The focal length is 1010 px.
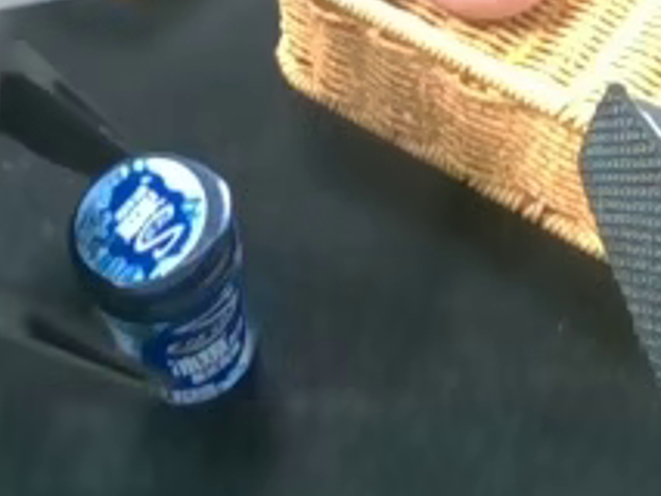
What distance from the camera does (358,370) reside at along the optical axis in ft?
1.159

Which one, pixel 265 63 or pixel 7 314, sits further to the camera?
pixel 265 63

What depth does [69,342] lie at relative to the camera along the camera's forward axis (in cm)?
28.3

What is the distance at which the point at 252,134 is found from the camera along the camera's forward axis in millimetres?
407

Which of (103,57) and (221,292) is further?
(103,57)

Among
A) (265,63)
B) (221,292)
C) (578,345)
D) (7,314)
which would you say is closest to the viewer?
(7,314)

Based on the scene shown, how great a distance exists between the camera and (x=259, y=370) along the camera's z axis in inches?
13.93

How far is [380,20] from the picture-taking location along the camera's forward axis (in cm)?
34.4

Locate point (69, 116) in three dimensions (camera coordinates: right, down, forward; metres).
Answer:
(-0.090, -0.045, 0.337)

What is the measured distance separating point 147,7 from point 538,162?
0.634ft

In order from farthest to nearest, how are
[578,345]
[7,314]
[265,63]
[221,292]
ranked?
[265,63] > [578,345] > [221,292] > [7,314]

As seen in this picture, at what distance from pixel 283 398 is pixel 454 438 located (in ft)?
0.183

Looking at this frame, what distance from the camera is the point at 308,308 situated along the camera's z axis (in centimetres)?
36.6

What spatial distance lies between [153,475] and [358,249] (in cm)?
10.9

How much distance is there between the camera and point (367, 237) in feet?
1.248

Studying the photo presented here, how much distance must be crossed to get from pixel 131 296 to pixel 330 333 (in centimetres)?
9.5

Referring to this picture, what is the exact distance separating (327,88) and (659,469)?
178mm

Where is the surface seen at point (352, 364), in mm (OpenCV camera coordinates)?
(6, 39, 354)

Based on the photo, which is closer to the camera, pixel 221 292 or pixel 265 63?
pixel 221 292

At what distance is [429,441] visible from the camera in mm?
340

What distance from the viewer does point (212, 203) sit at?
0.292 metres

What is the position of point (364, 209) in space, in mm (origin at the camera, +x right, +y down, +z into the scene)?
(11, -15, 386)
